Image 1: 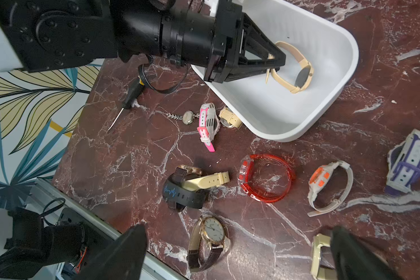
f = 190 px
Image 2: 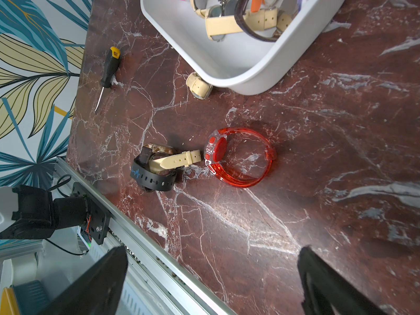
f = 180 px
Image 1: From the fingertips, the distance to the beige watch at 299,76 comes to 25.6 cm.
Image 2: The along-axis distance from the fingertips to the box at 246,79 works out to 9.8 cm.
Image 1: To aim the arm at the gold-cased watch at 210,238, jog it 3.5 cm to the left and 15.6 cm down.
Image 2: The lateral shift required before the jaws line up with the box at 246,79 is 3.1 cm to the right.
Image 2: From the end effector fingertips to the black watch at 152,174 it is 15.2 cm.
